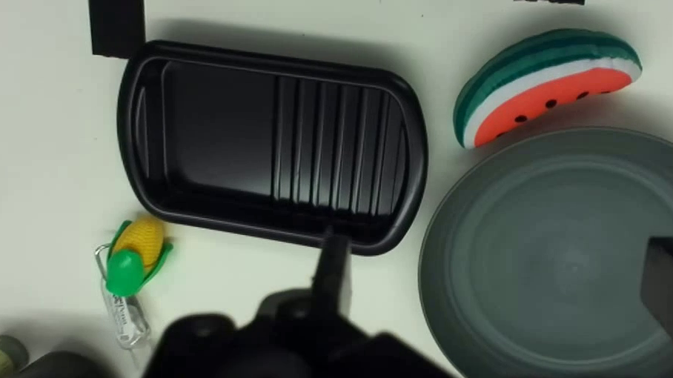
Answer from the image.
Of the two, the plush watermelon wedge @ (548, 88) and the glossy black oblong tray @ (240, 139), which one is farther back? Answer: The glossy black oblong tray, it's more distant.
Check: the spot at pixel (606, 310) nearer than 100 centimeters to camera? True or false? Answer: true
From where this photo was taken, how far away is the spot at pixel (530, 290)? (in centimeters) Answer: Depth: 44.6 centimeters.
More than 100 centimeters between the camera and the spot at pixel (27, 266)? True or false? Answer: false
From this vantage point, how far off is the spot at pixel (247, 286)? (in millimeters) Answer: Depth: 522 millimeters.
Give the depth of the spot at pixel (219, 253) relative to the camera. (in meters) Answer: I'd say 0.518 meters.
